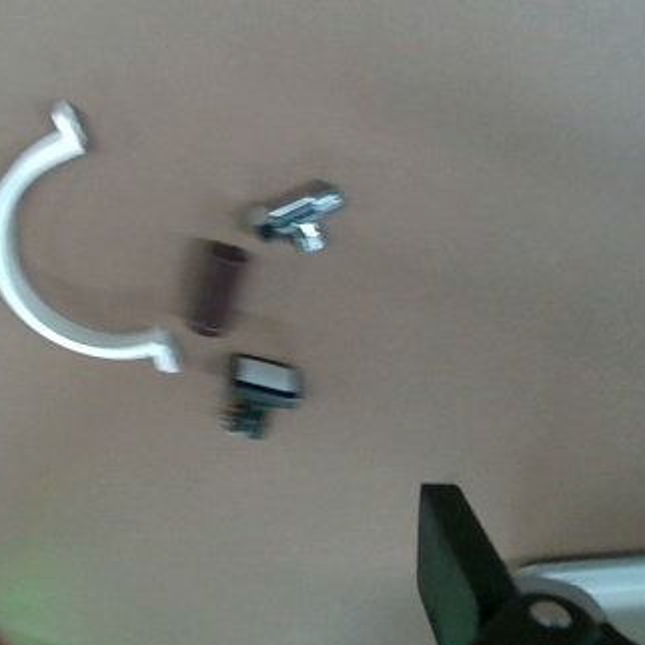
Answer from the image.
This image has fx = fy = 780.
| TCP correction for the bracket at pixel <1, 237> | Left by 15 cm; up by 3 cm |
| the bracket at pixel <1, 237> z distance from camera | 52 cm |
